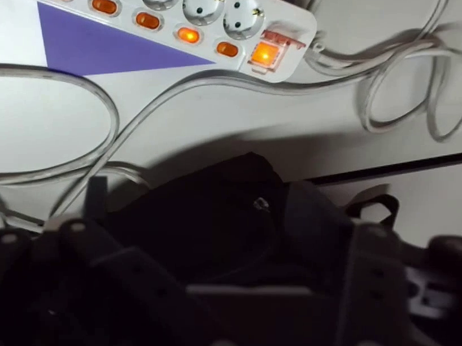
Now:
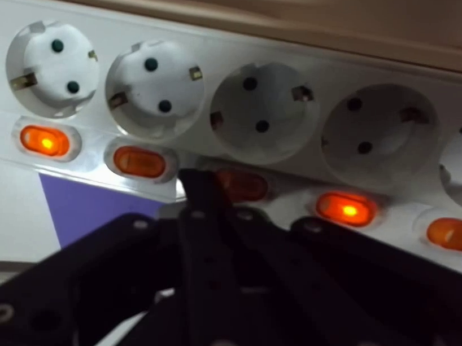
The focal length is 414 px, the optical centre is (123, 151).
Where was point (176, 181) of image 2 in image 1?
[119, 17]
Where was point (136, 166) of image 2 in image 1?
[103, 7]
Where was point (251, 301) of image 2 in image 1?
on the gripper
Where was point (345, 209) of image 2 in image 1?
[188, 35]
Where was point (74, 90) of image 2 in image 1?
out of view
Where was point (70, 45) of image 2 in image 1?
out of view
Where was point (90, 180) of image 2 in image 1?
[78, 13]
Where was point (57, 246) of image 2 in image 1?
[43, 55]
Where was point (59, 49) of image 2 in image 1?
out of view
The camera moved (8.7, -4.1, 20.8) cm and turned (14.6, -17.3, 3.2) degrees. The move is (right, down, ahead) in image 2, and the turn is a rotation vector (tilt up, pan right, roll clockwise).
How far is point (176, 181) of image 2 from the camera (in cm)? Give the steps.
In image 1: (119, 17)
Lens distortion: small
Corrected for the turn = (119, 17) rotated by (-14.6, 17.3, -3.2) degrees = (241, 121)
Disparity in x = 241 − 176 = 65 px
Pixels from centre = 241 − 123 = 118 px
Depth = (focal length × move right − pixels from centre × move ahead) ÷ disparity = (414 × 8.7 − 118 × 20.8) ÷ 65 = (3601.8 − 2454.4) ÷ 65 = 1147.4 ÷ 65 = 17.7 cm
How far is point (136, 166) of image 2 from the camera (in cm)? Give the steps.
In image 1: (103, 7)
Lens distortion: small
Corrected for the turn = (103, 7) rotated by (-14.6, 17.3, -3.2) degrees = (224, 114)
Disparity in x = 224 − 136 = 88 px
Pixels from centre = 224 − 123 = 101 px
Depth = (focal length × move right − pixels from centre × move ahead) ÷ disparity = (414 × 8.7 − 101 × 20.8) ÷ 88 = (3601.8 − 2100.8) ÷ 88 = 1501 ÷ 88 = 17.1 cm
